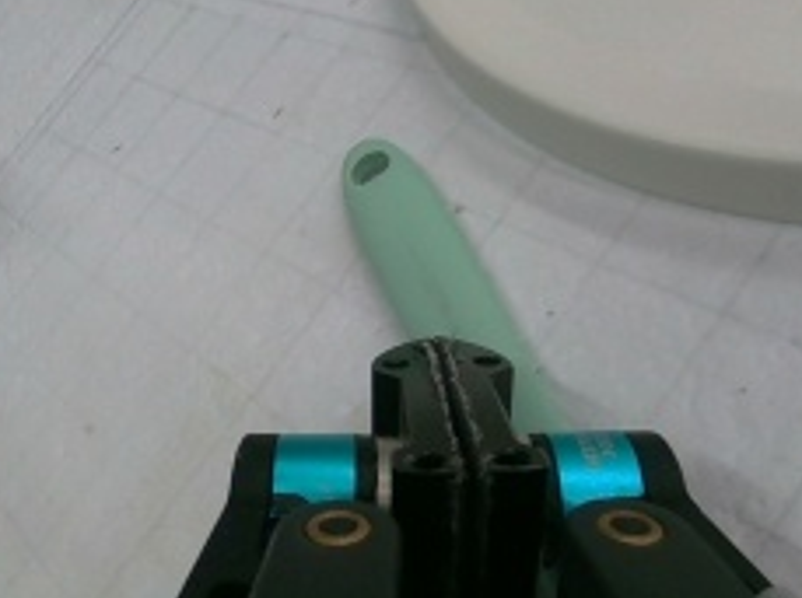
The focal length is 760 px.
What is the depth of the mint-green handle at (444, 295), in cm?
12.3
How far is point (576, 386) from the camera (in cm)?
10.8
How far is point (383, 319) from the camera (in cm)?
12.8
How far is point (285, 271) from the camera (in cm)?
14.3
